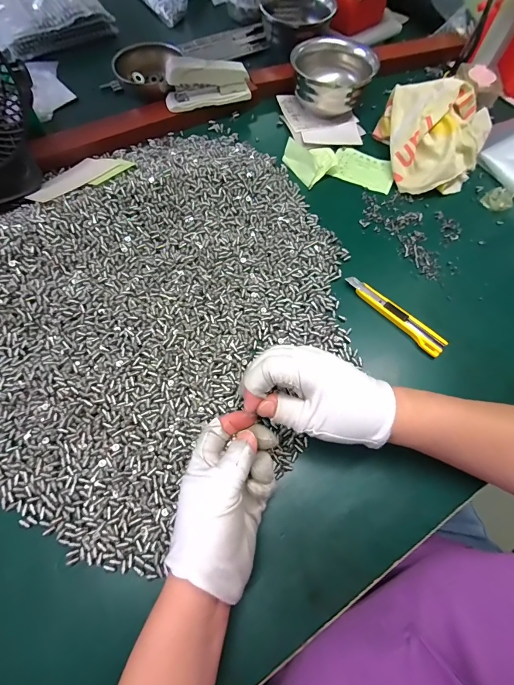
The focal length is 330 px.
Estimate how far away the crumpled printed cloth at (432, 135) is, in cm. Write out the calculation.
Edges: (372, 134), (489, 133)
Physical span across the view ≈ 16.0 cm
Span in pixels = √((489 - 372)² + (134 - 133)²) = 117 px
Distance from the camera = focal length · physical span / span in pixels = 330 · 16.0 / 117 = 45.1 cm
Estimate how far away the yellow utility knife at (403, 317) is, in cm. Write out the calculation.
Edges: (346, 278), (442, 352)
Physical span across the view ≈ 13.9 cm
Span in pixels = √((442 - 346)² + (352 - 278)²) = 121 px
Distance from the camera = focal length · physical span / span in pixels = 330 · 13.9 / 121 = 37.9 cm
